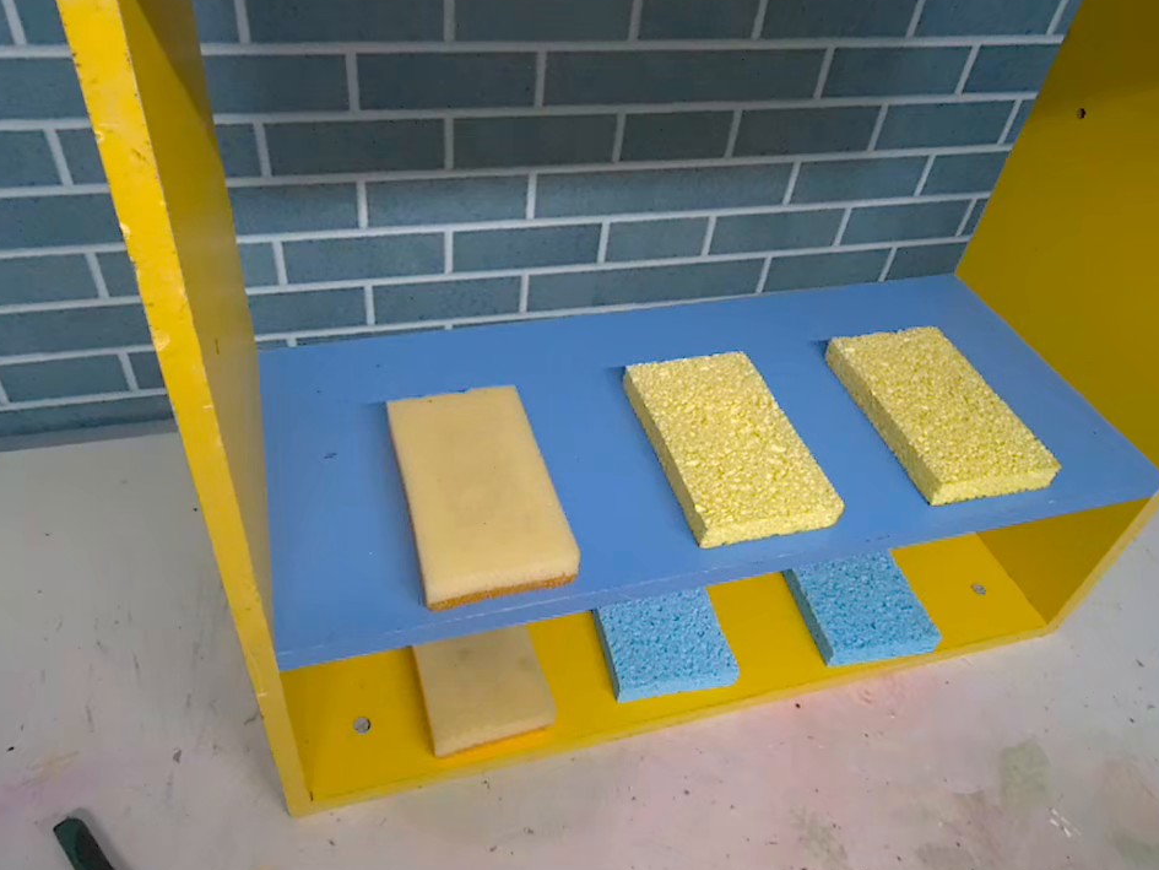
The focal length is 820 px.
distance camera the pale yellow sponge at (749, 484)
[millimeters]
Somewhere near 420 millimeters.

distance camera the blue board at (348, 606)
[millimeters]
Somewhere near 371 millimeters.

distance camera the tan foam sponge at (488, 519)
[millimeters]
Somewhere near 383 millimeters.

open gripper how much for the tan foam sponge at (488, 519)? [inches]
Roughly 2.7 inches.

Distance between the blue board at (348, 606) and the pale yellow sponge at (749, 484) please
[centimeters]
They're about 20.5 centimeters apart.

